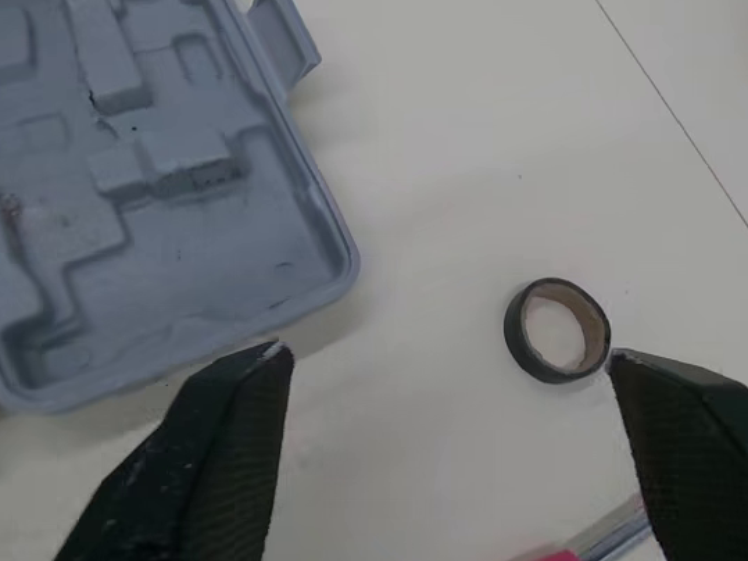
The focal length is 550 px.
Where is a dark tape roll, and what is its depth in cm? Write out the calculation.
Pixel: (555, 290)
Edge pixels: (518, 293), (594, 370)
Size in the image = √((594 - 518)² + (370 - 293)²) = 108 px
Physical size ≈ 4.4 cm
Depth = focal length · physical size / size in the image = 550 · 4.4 / 108 = 22.4 cm
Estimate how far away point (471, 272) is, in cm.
23.1
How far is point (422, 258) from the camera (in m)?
0.23
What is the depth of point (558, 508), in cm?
21.3
